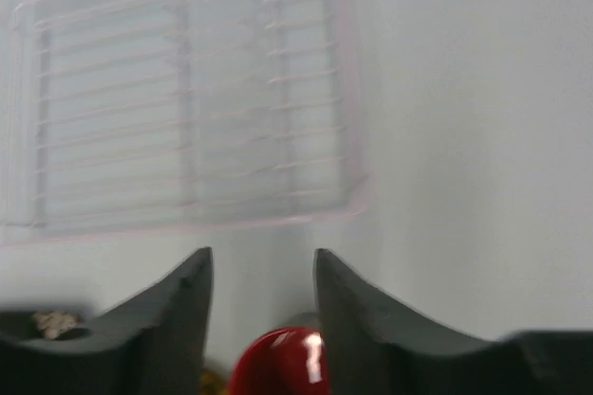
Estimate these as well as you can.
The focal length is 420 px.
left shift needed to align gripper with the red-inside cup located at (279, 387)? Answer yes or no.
no

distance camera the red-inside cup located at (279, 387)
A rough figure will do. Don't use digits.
thirty-six centimetres

